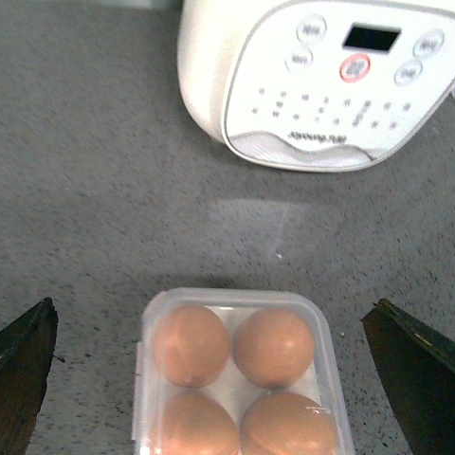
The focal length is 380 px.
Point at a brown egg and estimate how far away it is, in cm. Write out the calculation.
Pixel: (275, 340)
Edge pixels: (245, 376), (303, 318)
Apparent size = √((303 - 245)² + (376 - 318)²) = 82 px
Real size ≈ 4.3 cm
Depth = focal length × real size / apparent size = 380 × 4.3 / 82 = 19.9 cm
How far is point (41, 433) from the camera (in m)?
0.212
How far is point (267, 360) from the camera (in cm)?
19.5
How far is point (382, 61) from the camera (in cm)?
23.9
